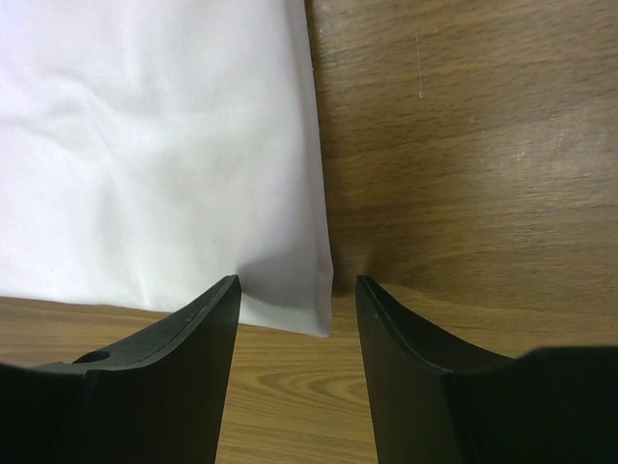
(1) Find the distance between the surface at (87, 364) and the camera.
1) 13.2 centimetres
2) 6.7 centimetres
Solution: 2) 6.7 centimetres
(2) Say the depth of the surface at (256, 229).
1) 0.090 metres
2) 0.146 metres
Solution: 2) 0.146 metres
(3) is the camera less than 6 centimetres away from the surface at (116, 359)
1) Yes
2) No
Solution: 2) No
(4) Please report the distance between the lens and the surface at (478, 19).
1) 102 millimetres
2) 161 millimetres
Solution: 1) 102 millimetres
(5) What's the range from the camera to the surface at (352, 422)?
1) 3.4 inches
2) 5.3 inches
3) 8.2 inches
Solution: 3) 8.2 inches
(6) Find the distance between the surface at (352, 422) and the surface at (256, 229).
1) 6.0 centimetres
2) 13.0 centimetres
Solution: 2) 13.0 centimetres
